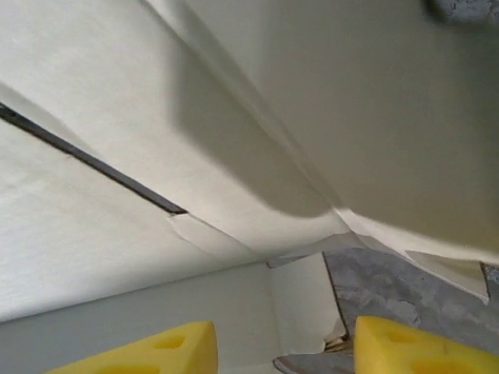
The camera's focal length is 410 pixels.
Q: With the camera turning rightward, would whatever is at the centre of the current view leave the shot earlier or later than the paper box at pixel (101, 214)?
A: later
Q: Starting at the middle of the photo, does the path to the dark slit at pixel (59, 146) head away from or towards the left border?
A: towards
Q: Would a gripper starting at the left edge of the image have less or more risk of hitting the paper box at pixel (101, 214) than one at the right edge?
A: more
